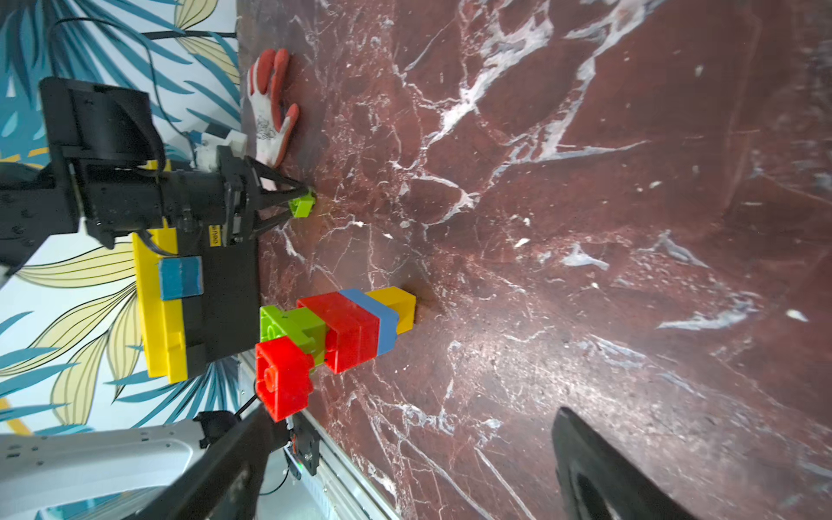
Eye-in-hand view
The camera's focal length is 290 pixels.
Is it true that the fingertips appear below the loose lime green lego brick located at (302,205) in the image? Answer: Yes.
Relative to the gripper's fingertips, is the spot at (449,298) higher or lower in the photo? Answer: Higher.
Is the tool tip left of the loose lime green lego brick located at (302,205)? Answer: No.
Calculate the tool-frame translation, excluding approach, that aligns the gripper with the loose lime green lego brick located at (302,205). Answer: Left by 0.153 m; down by 0.036 m.
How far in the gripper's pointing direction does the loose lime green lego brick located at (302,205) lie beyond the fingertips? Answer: Roughly 0.330 m.
